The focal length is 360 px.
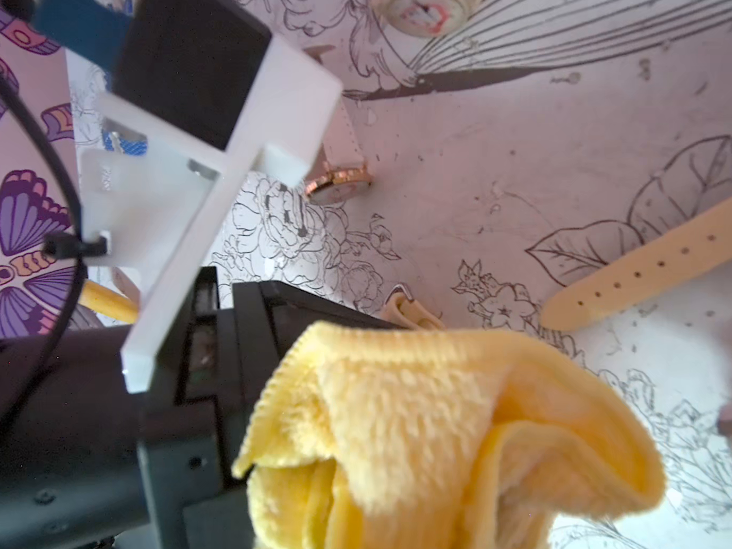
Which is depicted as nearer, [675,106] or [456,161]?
[675,106]

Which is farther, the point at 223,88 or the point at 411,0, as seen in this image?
the point at 411,0

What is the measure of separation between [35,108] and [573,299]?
616mm

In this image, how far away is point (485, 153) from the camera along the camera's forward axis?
0.461ft

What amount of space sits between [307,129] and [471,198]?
0.078m

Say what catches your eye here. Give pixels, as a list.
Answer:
- bunched yellow cloth [432, 428]

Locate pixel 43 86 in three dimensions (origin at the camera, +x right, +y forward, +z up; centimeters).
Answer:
(-37.7, 47.7, 20.7)

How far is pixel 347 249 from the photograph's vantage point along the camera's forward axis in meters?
0.199

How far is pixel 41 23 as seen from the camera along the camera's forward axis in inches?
3.49

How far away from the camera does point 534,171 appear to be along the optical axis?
0.424 ft

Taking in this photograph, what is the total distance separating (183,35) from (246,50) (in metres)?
0.012

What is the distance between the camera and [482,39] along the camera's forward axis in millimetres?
134

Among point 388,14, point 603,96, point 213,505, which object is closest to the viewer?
point 213,505

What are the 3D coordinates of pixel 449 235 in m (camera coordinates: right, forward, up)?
(0.038, 0.157, 0.016)

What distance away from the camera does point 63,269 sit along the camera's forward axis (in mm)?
563

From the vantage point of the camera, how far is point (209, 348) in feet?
0.331

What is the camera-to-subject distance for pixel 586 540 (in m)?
0.138
